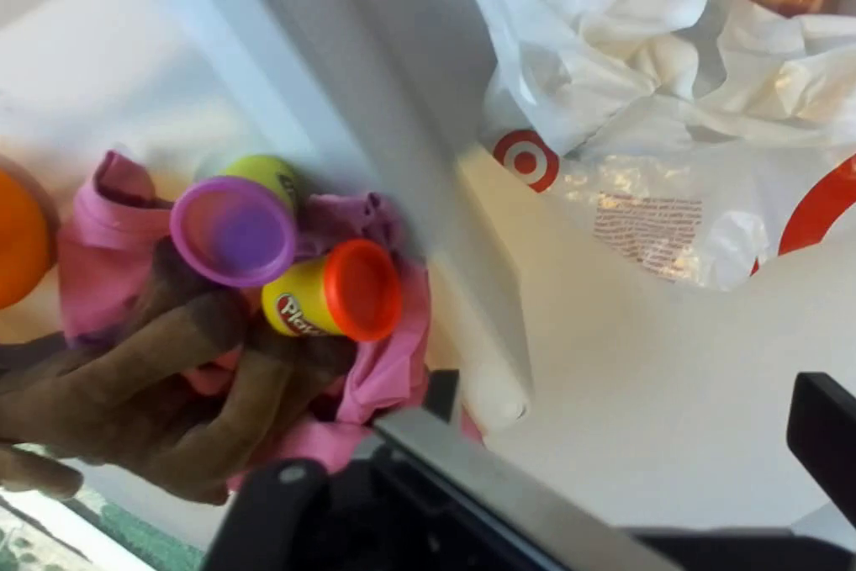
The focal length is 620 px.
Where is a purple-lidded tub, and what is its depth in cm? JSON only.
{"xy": [248, 219], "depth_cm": 26.8}
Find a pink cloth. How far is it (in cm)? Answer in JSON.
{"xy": [391, 371], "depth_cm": 33.9}
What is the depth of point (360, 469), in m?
0.113
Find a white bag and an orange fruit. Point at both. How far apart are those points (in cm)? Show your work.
White bag: pixel (778, 93), depth ≈ 27.8 cm
Orange fruit: pixel (4, 240), depth ≈ 28.3 cm
Difference across the image ≈ 35.9 cm
Depth difference = 28.3 - 27.8 = 0.5 cm
Distance = √(difference across the image² + depth difference²) = √(35.9² + 0.5²) = 35.9 cm
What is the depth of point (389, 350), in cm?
34.1
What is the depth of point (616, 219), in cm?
45.8
